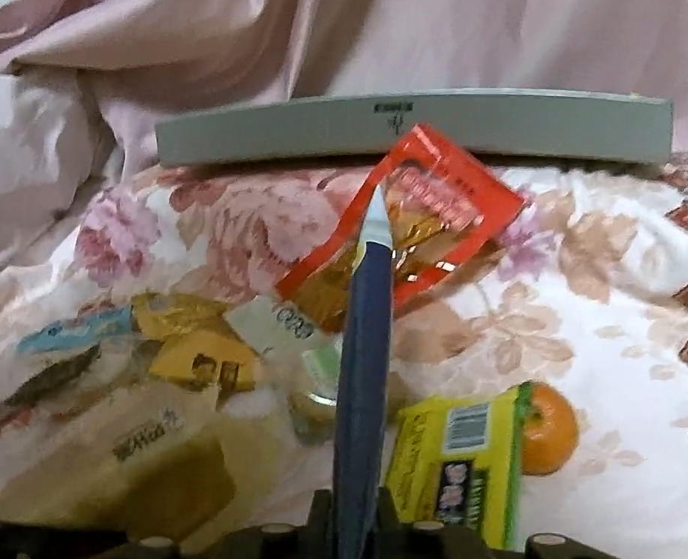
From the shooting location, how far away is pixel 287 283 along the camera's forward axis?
322 millimetres

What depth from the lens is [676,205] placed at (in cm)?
26.0

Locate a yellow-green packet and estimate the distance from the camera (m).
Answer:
(455, 463), 0.178 m

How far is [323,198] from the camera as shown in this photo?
33.5 centimetres

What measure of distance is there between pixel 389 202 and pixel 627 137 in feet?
0.460

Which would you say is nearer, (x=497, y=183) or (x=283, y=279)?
(x=497, y=183)

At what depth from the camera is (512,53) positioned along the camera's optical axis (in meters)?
0.531

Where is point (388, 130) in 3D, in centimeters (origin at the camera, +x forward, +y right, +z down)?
(32.1, 2.6, -8.8)

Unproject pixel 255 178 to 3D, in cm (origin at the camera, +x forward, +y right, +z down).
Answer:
(36.9, -5.9, -6.9)

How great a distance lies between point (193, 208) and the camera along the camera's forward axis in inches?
15.08

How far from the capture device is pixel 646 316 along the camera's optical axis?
10.09 inches

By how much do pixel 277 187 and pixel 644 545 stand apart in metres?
0.288

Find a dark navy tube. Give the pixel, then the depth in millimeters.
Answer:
(363,373), 102 millimeters

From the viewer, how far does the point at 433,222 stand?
0.300 m

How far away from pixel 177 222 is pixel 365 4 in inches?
14.34

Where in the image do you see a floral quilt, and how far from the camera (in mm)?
(643, 328), 251 mm

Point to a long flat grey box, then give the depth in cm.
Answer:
(492, 125), 29.8 cm

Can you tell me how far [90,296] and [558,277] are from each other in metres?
0.318

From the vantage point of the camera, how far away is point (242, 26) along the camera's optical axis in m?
0.496

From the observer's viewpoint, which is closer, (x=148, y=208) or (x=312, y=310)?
(x=312, y=310)

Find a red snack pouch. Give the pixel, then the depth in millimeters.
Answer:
[418, 223], 303 millimeters

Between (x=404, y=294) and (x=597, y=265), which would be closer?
(x=597, y=265)

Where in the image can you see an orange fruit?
[553, 429]
